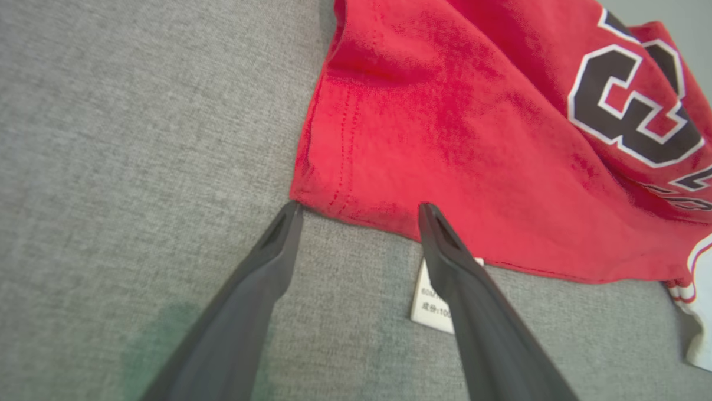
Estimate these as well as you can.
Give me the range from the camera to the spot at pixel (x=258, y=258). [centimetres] About 7.8 cm.
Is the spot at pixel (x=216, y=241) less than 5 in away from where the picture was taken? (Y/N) Y.
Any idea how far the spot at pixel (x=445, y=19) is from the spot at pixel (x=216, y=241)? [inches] About 5.0 in.
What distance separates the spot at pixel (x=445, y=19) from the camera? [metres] It's 0.120 m away.
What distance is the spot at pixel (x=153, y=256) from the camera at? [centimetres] Depth: 8.2 cm.
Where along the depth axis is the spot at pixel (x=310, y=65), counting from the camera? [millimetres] That's 123 mm.
